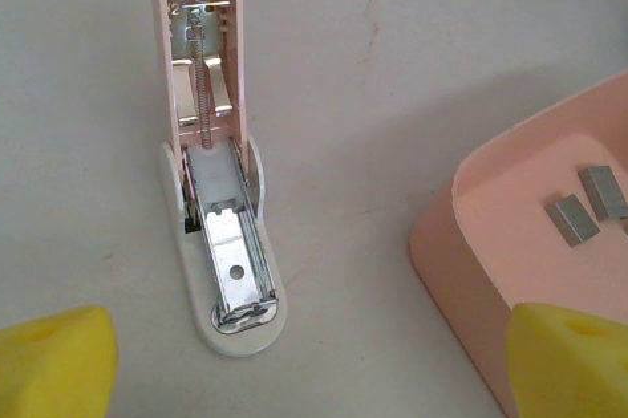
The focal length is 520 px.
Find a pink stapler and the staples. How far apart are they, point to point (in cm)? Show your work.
Pink stapler: at (215, 203), depth ≈ 15.3 cm
Staples: at (571, 218), depth ≈ 19.9 cm
Difference across the image ≈ 12.9 cm
Depth difference = 19.9 - 15.3 = 4.6 cm
Total distance = sqrt(difference across the image^2 + depth difference^2) = sqrt(12.9^2 + 4.6^2) = 13.7 cm
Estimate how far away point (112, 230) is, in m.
0.161
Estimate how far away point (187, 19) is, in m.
0.136
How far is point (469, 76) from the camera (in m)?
0.231
